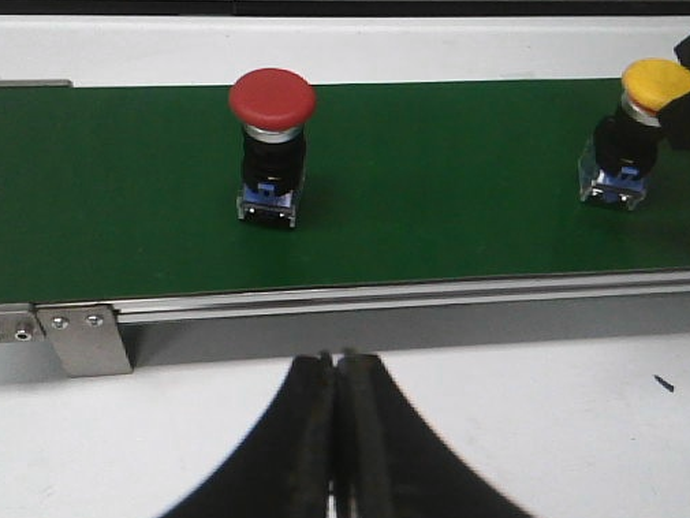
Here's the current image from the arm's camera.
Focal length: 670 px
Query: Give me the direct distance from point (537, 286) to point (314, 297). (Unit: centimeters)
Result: The estimated distance from point (314, 297) to point (537, 286) is 11.3 cm.
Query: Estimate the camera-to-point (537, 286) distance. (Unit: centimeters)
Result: The camera is separated from point (537, 286) by 34.1 cm.
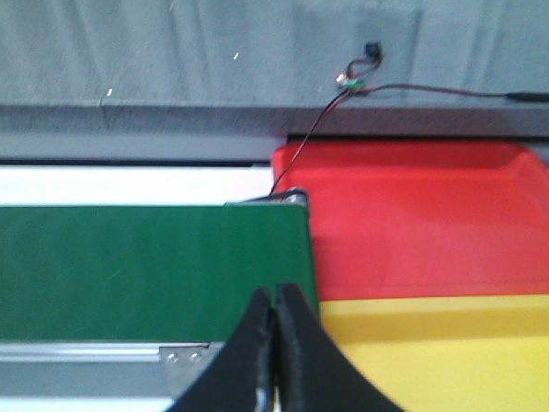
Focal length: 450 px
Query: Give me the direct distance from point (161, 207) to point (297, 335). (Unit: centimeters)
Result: The estimated distance from point (297, 335) to point (161, 207) is 34.6 cm.
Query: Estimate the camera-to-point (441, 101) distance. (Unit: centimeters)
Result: The camera is separated from point (441, 101) by 54.7 cm.
